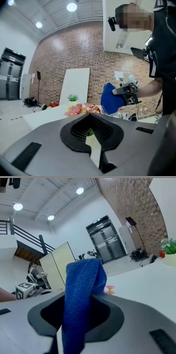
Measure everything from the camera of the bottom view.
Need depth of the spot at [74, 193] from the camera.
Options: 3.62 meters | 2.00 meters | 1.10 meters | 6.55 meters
3.62 meters
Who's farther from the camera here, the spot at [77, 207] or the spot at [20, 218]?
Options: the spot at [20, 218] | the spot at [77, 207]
the spot at [77, 207]
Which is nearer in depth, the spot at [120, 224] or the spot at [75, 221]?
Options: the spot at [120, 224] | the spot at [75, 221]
the spot at [120, 224]
